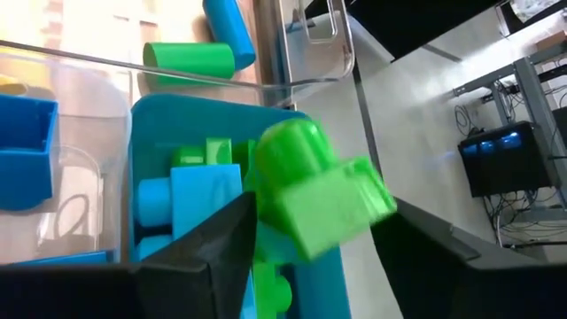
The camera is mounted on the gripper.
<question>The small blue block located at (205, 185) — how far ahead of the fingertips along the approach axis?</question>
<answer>4.7 cm</answer>
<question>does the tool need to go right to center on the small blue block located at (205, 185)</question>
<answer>No</answer>
